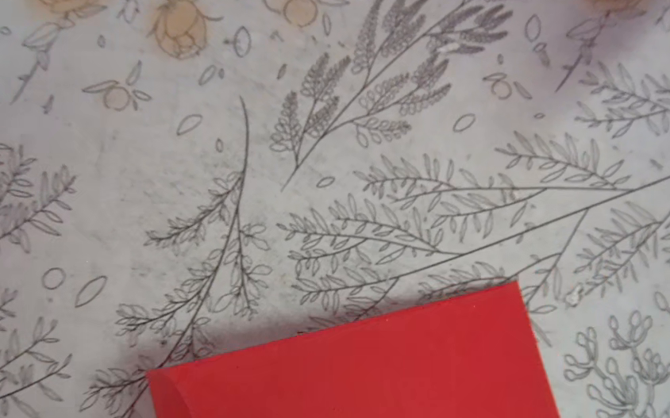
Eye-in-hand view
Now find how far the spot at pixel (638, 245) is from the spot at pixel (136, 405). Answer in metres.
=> 0.152 m.
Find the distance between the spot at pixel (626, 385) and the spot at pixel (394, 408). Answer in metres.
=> 0.081 m.
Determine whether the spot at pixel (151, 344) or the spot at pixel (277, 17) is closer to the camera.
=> The spot at pixel (151, 344).
